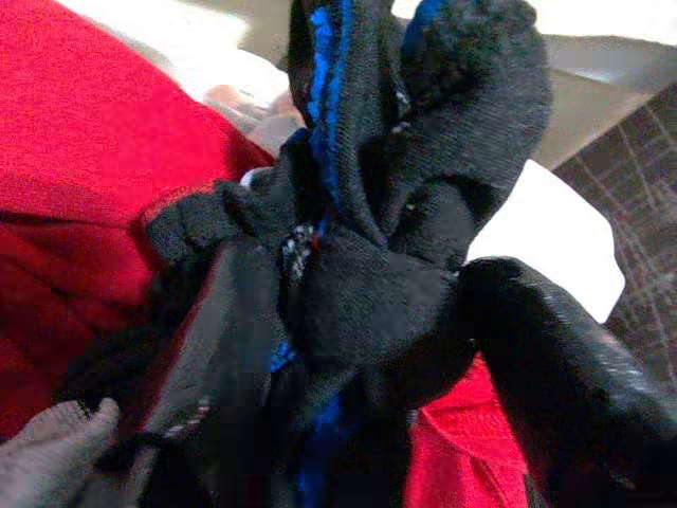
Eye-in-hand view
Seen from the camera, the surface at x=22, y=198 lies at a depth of 10.1 cm.
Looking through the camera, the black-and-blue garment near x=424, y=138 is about 8.2 cm away.
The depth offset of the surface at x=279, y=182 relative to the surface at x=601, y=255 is -8.1 cm.
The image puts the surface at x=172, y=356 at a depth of 6.1 cm.
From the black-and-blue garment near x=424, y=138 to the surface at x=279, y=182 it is 3.6 cm.
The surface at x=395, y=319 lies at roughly 8.6 cm from the camera.
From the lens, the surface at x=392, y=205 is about 8.7 cm away.
